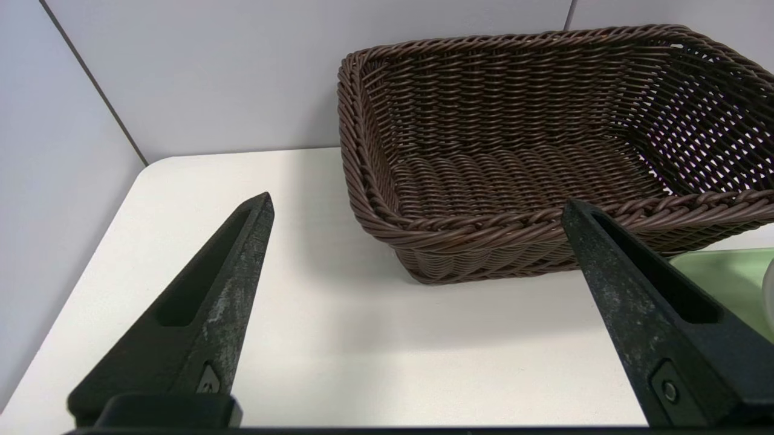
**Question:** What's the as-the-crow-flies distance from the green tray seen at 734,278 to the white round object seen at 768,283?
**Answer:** 1.6 in

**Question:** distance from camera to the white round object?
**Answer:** 9.6 in

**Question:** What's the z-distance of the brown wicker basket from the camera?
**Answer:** 14.3 in

